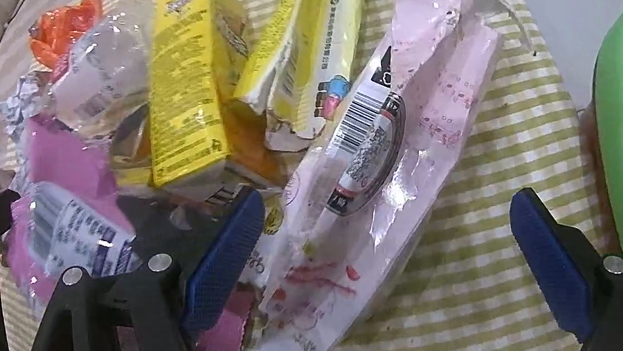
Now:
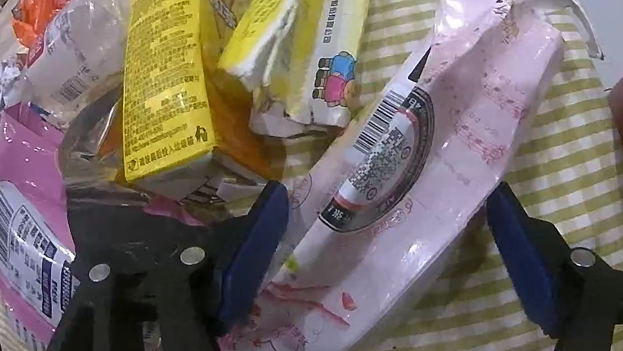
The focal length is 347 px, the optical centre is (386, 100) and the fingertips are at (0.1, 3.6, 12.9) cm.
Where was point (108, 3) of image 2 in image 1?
[131, 28]
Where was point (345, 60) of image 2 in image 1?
[340, 82]
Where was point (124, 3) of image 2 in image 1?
[144, 29]
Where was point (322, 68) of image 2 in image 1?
[321, 91]
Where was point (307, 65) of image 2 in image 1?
[308, 89]
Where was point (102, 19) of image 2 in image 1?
[125, 42]
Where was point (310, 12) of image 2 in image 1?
[309, 42]
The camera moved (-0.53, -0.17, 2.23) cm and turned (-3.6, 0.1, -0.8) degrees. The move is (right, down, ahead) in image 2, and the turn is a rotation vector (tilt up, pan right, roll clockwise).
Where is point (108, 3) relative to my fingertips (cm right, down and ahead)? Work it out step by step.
Same point in image 1: (131, 28)
Lens distortion: too large to triangulate
Estimated depth: about 13.9 cm
Right of the camera: about -15.3 cm
Down from the camera: about -5.3 cm
From the fingertips = (right, down, depth) - fingertips = (-15.3, -5.3, 13.9) - (0.1, 3.6, 12.9) = (-15.4, -8.9, 1.0) cm
Between the fingers? no
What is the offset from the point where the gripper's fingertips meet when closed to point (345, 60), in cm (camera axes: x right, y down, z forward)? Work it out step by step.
Same point in image 1: (340, 82)
Lens distortion: small
Without the rotation = (340, 82) rotated by (3.6, -0.1, 0.8) degrees = (340, 59)
Parallax in x = 340 - 345 = -5 px, too small to triangulate
Estimated depth: about 13.8 cm
Right of the camera = (x - centre x) * depth / focal length = (345 - 386) * 13.8 / 347 = -1.6 cm
Down from the camera = (y - centre y) * depth / focal length = (60 - 100) * 13.8 / 347 = -1.6 cm
From the fingertips = (right, down, depth) - fingertips = (-1.6, -1.6, 13.8) - (0.1, 3.6, 12.9) = (-1.7, -5.2, 0.9) cm
Between the fingers? no
